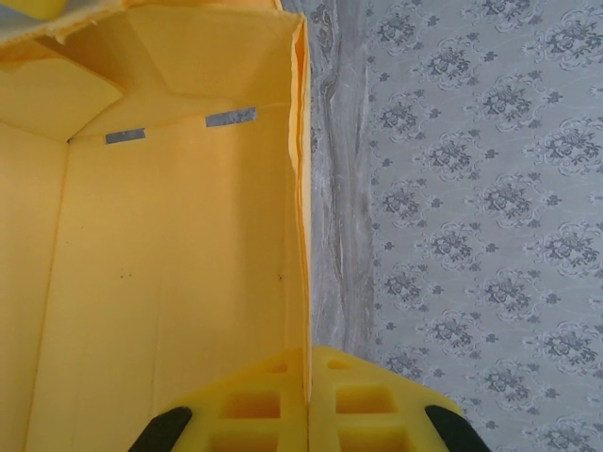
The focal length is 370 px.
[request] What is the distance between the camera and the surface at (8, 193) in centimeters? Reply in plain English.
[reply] The camera depth at the surface at (8, 193) is 12.0 cm.
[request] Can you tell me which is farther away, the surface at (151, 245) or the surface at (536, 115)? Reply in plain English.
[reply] Of the pair the surface at (151, 245) and the surface at (536, 115), the one farther out is the surface at (536, 115).
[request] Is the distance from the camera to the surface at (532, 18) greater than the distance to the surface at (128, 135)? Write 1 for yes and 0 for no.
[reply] 1
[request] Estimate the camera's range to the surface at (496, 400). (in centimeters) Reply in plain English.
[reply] The surface at (496, 400) sits 47.0 cm from the camera.
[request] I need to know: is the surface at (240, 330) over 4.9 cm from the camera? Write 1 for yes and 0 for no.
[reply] 1
